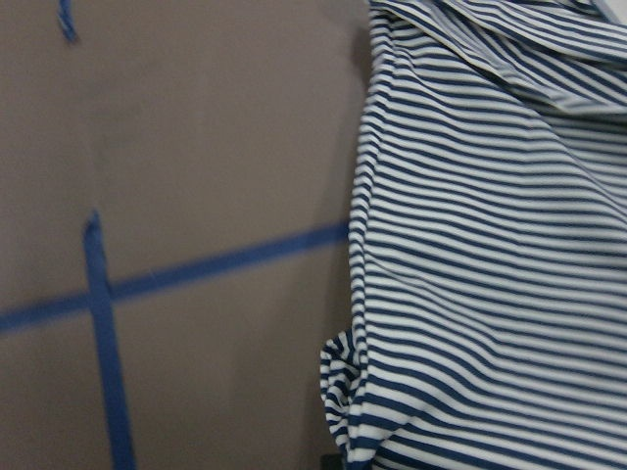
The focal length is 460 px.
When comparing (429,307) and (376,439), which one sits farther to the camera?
(429,307)

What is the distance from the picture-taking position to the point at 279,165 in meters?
0.261

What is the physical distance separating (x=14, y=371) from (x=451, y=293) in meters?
0.222

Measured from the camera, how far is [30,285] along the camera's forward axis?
0.800 feet

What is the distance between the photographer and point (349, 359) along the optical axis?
218 mm

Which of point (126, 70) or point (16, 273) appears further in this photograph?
point (126, 70)

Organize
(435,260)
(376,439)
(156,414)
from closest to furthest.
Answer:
(376,439)
(156,414)
(435,260)

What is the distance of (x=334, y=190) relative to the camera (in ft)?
0.826

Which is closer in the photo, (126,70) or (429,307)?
(429,307)

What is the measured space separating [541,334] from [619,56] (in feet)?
0.583

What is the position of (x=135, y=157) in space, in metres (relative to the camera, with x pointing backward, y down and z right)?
(-0.271, -0.048, -0.106)

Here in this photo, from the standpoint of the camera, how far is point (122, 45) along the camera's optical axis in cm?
30.6

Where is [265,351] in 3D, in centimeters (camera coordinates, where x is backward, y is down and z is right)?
(-22.1, 5.5, -2.3)

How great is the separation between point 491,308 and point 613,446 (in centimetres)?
7.5

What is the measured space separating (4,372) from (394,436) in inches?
7.61

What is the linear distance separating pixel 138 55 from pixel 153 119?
0.056 m

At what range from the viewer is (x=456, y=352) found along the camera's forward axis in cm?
21.2

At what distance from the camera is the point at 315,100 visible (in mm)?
277

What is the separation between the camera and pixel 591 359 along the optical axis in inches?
8.28

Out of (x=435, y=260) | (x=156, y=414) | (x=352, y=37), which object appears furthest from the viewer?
(x=352, y=37)

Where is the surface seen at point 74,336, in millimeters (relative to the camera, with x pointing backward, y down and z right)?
(-231, 50, -121)

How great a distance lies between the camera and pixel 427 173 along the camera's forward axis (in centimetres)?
25.6

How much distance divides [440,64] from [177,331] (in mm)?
215
